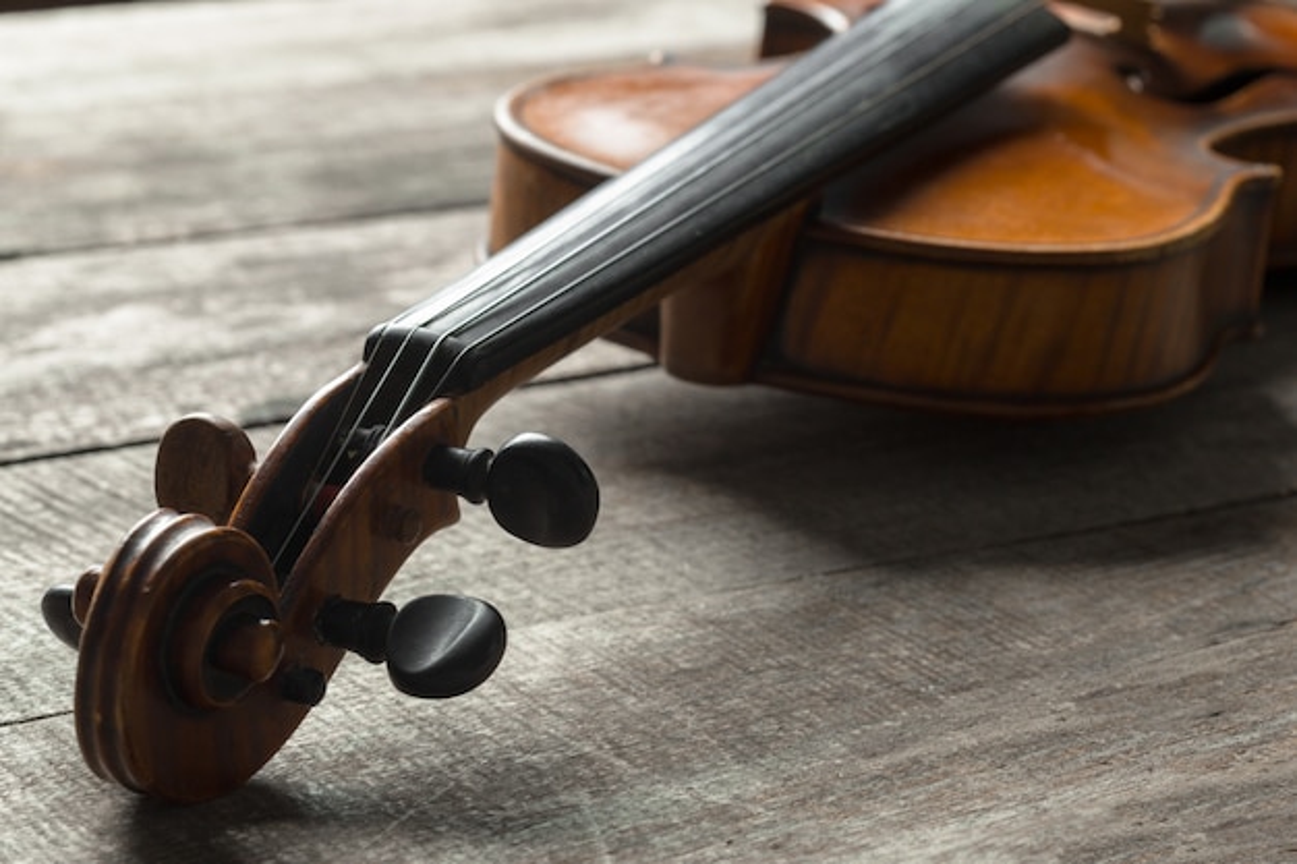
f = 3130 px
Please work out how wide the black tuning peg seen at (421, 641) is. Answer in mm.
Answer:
21
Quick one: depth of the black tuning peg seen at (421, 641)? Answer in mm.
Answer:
645
